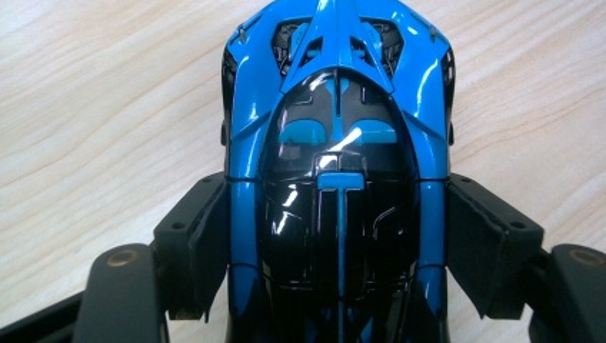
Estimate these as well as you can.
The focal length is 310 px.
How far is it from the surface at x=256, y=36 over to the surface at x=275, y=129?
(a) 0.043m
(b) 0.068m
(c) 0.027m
(c) 0.027m

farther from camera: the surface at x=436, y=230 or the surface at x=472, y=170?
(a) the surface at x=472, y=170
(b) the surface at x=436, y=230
(a) the surface at x=472, y=170

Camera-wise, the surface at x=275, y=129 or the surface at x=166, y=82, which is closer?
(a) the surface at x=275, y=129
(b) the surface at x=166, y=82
(a) the surface at x=275, y=129

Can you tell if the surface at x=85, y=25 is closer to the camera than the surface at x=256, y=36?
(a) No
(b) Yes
(a) No

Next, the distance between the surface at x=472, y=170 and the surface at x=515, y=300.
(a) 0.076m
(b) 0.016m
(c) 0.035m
(a) 0.076m

